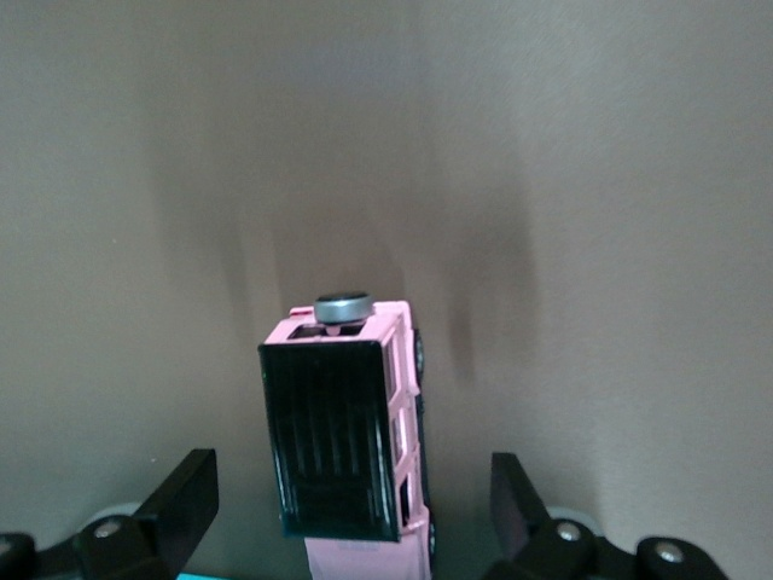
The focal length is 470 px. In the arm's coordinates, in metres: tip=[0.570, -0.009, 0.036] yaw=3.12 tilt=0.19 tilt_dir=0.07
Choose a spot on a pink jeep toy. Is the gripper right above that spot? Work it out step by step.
Pink jeep toy: at (358, 423)
Spot straight below the gripper: (358, 462)
Gap right in the image ≈ 0.003 m
Gap up in the image ≈ 0.020 m
Image right, in the arm's axes = (cos(yaw), sin(yaw)) = (cos(3.12), sin(3.12)) = (-1.000, 0.022)
Image up, in the arm's axes = (-sin(yaw), cos(yaw)) = (-0.022, -1.000)
Move = gap right * image right + gap up * image up = 0.003 * (-1.000, 0.022) + 0.020 * (-0.022, -1.000) = (-0.003, -0.020) m
Target = tip + move = (0.570, -0.009) + (-0.003, -0.020) = (0.567, -0.029) m
Distance to move = sqrt((-0.003)^2 + (-0.020)^2) = 0.02022 m
Lined up (within 0.02 m)? 0.02022 >= 0.02, so no
